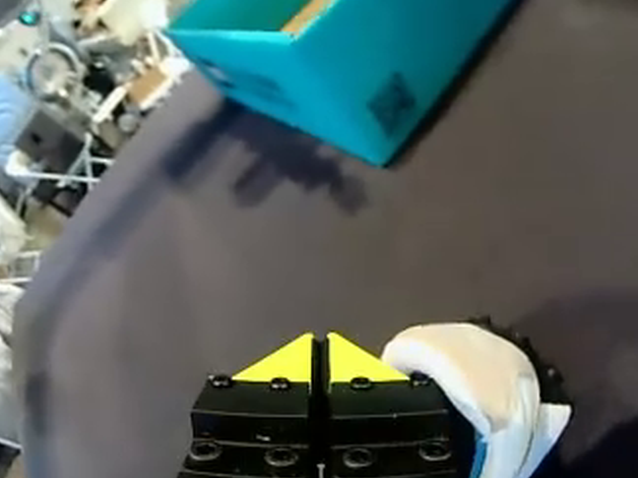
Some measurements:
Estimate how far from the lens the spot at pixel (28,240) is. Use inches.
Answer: It's about 138.5 inches away.
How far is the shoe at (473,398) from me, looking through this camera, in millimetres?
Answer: Depth: 116 millimetres.
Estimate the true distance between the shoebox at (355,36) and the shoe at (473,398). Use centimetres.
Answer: Straight line: 24.2 centimetres.
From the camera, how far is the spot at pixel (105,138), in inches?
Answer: 104.4 inches or so.
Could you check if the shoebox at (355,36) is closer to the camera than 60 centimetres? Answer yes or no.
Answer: Yes
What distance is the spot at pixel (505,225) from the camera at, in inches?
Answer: Maybe 10.2 inches.
